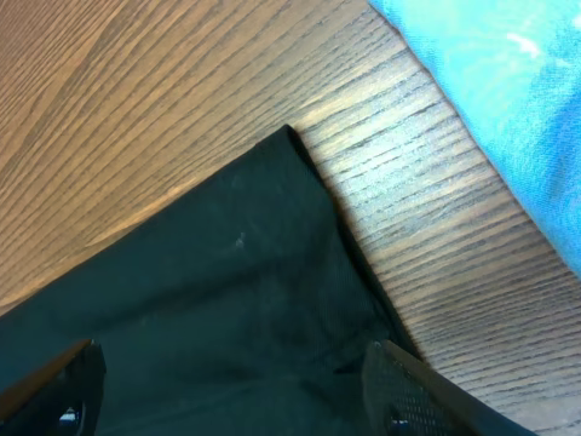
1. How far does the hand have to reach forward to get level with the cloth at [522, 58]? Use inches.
3.0
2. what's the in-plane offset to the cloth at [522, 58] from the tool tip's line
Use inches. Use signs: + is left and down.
(-4.0, -2.6)
